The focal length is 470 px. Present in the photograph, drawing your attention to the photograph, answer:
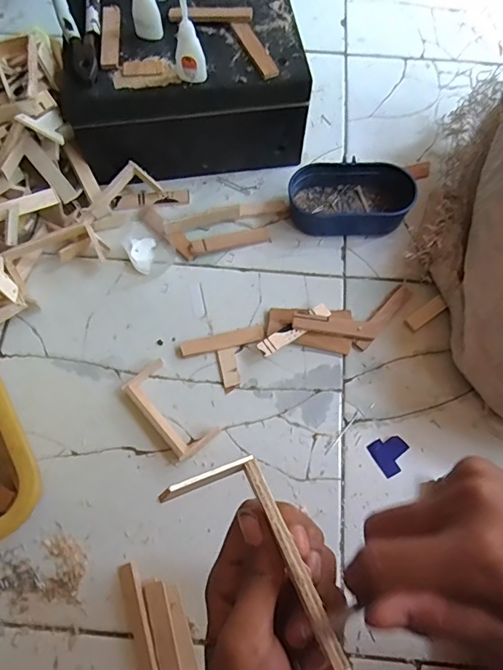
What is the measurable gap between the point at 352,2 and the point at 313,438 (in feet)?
2.400

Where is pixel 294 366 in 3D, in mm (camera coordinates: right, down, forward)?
(50, 36, 540)

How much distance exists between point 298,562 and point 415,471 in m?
0.316

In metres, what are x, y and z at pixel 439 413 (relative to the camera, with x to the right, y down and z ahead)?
(0.209, 0.088, 0.521)

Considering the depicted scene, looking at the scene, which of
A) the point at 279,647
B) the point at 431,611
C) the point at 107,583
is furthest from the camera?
the point at 107,583

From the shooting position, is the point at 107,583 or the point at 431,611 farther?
the point at 107,583

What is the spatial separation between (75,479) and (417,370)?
15.55 inches

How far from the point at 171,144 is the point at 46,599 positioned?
511mm

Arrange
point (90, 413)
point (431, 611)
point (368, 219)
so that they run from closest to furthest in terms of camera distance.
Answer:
point (431, 611), point (90, 413), point (368, 219)

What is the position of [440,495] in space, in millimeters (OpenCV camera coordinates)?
(89, 75, 221)

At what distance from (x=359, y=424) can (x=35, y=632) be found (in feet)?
1.228

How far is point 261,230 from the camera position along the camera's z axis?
0.599m

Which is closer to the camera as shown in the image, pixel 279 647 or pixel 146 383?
pixel 279 647

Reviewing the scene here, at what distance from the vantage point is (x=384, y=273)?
0.589m

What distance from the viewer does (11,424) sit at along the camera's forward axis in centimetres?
38.9

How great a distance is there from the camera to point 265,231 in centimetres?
60.1

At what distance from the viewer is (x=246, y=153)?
0.615 meters

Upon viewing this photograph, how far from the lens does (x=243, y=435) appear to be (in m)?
0.510

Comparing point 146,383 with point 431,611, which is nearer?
point 431,611

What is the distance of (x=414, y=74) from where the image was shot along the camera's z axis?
71.6 centimetres

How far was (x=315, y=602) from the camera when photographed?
0.216m

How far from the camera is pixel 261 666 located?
0.211 metres

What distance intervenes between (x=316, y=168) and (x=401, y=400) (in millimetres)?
306
